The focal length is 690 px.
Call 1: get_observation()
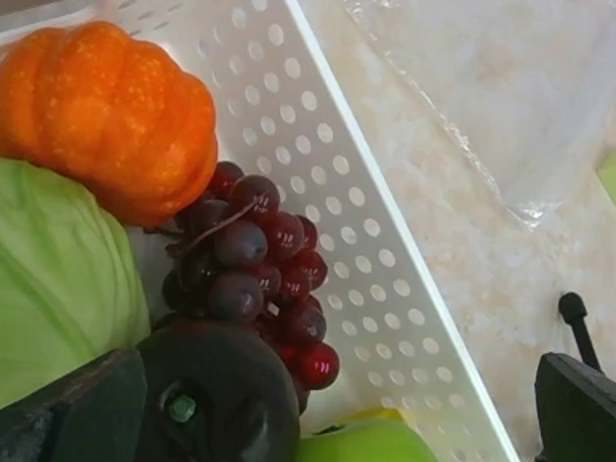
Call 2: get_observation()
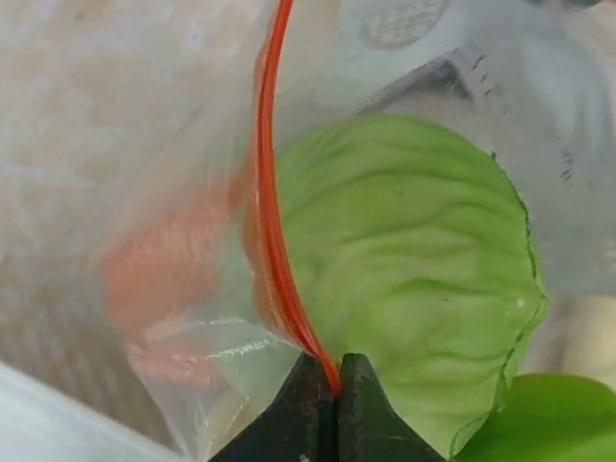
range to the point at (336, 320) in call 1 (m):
0.343
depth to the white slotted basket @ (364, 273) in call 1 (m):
0.315
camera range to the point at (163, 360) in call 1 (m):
0.205
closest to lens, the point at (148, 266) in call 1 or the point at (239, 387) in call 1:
point at (239, 387) in call 1
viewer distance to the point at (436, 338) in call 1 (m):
0.300
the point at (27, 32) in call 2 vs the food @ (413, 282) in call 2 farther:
point at (27, 32) in call 2
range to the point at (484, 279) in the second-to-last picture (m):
0.436
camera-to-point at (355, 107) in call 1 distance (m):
0.402
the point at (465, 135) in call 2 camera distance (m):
0.185
